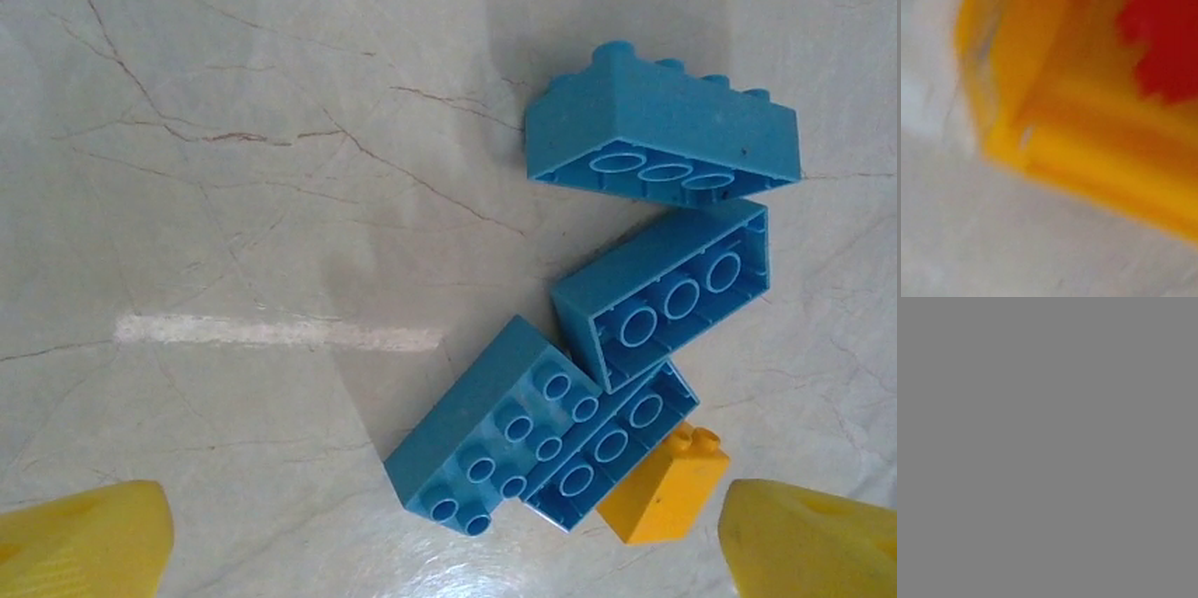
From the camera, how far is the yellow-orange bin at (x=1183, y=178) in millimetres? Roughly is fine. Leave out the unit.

150

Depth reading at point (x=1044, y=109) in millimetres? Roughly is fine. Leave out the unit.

163

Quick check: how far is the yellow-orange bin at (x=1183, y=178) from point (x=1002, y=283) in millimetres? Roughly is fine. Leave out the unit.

95

